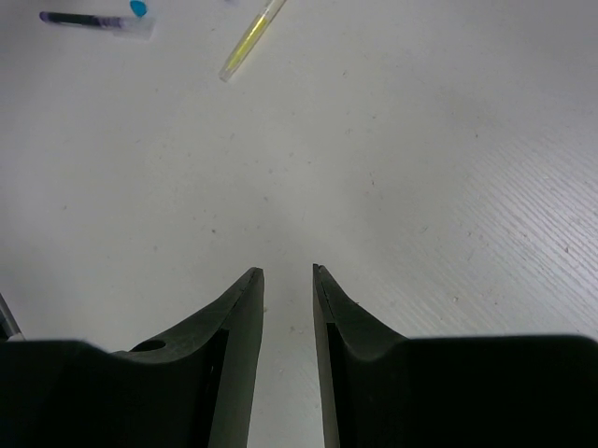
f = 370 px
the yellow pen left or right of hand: Left.
